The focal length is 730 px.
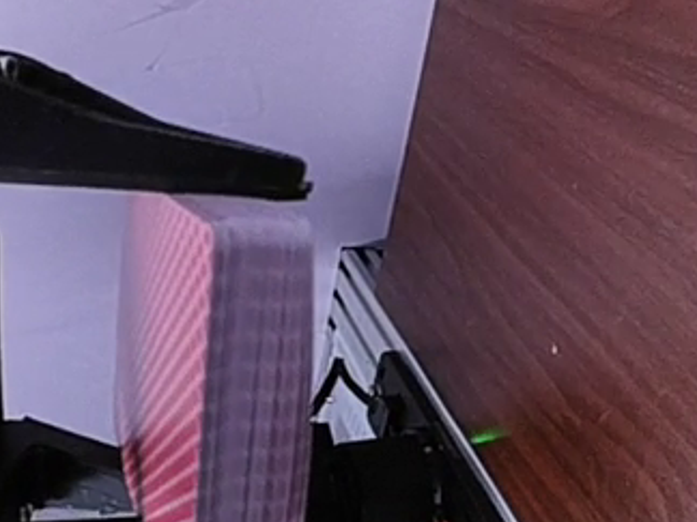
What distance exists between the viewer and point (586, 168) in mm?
329

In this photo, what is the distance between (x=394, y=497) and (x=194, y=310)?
0.376 metres

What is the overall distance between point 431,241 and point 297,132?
0.141 metres

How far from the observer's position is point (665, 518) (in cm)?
27.8

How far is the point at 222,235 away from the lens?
0.268 ft

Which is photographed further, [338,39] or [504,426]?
[338,39]

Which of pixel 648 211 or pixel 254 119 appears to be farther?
pixel 254 119

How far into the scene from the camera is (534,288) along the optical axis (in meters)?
0.372

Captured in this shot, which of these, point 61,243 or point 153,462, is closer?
point 153,462

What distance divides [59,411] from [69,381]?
0.039 metres

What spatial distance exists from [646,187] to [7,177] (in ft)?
0.855

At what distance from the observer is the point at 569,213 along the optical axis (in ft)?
1.124

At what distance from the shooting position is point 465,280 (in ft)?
1.442

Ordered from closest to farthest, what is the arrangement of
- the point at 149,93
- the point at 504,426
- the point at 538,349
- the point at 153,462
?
1. the point at 153,462
2. the point at 538,349
3. the point at 504,426
4. the point at 149,93

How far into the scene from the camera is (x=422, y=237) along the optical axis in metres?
0.490

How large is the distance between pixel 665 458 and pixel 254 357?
0.830ft

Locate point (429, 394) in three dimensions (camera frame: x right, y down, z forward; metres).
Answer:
(0.055, 0.090, 0.486)

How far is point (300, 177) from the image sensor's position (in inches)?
4.66

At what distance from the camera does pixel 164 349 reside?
10.4 cm

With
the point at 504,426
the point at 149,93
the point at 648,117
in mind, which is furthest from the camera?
the point at 149,93

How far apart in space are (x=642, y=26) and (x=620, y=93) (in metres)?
0.032

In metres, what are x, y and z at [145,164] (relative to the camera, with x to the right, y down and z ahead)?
(-0.031, -0.015, 0.107)

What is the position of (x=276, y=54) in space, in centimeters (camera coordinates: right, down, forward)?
(-5.0, -14.6, 50.2)
